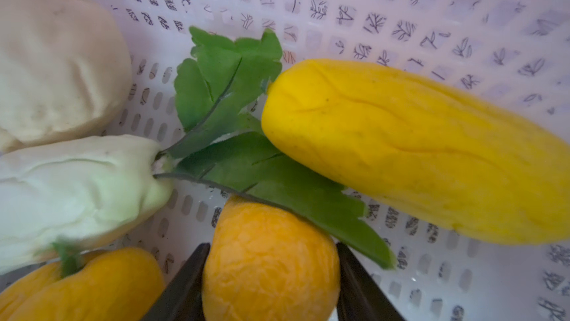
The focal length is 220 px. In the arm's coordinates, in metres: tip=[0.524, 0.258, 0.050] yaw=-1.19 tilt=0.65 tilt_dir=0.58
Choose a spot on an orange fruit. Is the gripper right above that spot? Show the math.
Orange fruit: at (267, 280)
Spot straight below the gripper: (270, 256)
Gap right in the picture ≈ 0.003 m
Gap up in the picture ≈ 0.003 m
Picture right, in the arm's axes = (cos(yaw), sin(yaw)) = (cos(-1.19), sin(-1.19)) = (0.372, -0.928)
Picture up, in the arm's axes = (-sin(yaw), cos(yaw)) = (0.928, 0.372)
Move = gap right × picture right + gap up × picture up = 0.003 × (0.372, -0.928) + 0.003 × (0.928, 0.372) = (0.004, -0.002) m
Target = tip + move = (0.524, 0.258) + (0.004, -0.002) = (0.528, 0.256) m
Length of the move = √(0.004² + (-0.002)²) = 0.004 m
Lined up (within 0.02 m)? 0.004 < 0.02, so yes
